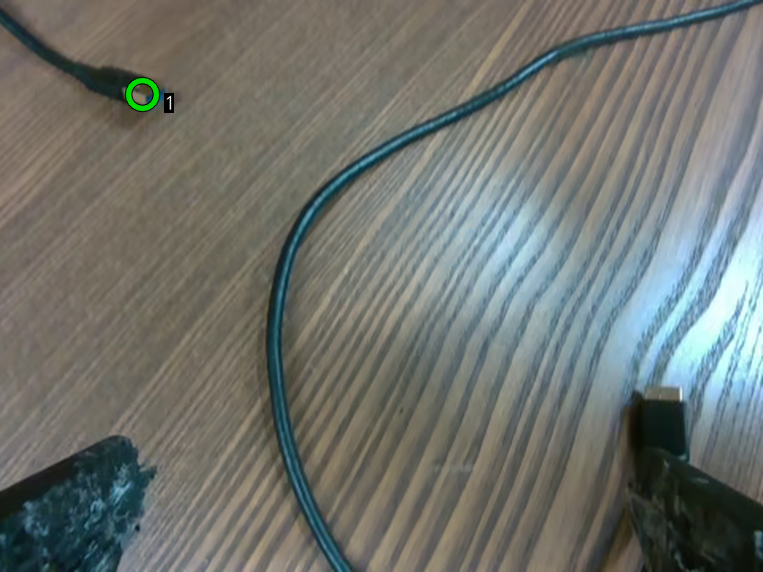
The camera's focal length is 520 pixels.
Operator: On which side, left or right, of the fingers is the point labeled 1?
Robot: left
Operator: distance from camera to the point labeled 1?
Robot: ~20.6 centimetres
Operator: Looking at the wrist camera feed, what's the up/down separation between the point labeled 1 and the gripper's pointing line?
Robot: 5.1 centimetres up
